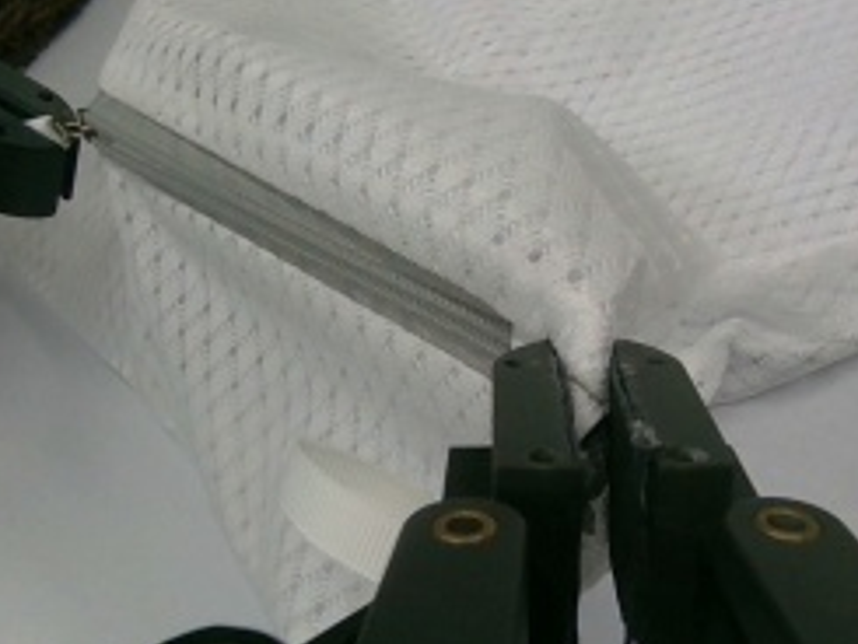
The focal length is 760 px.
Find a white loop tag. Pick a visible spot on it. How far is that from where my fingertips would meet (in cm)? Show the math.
Where the fingertips would meet: pixel (597, 428), depth ≈ 11.2 cm
White loop tag: pixel (348, 498), depth ≈ 15.0 cm
Ahead = object depth − fingertip depth = 15.0 − 11.2 = 3.8 cm
Right of the fingertips ≈ -4.6 cm
Down from the fingertips ≈ 1.6 cm
Total distance = √(ahead² + right² + down²) = √(3.8² + (-4.6)² + 1.6²) = 6.2 cm
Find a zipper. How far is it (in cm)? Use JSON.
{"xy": [306, 236], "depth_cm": 15.5}
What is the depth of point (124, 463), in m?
0.224
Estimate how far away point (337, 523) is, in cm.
15.2
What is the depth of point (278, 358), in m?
0.170
